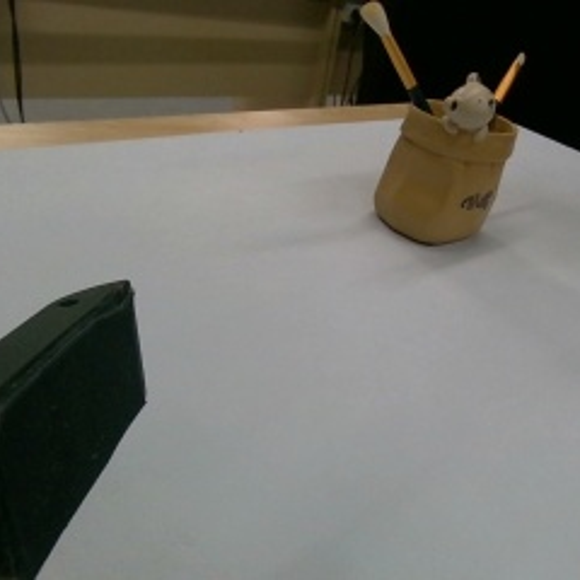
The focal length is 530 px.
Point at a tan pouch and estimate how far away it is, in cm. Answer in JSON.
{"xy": [443, 167], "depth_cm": 32.1}
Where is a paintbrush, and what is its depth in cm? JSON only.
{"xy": [404, 73], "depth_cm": 31.5}
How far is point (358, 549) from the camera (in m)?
0.16
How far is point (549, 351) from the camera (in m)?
0.28
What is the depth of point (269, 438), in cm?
19.2
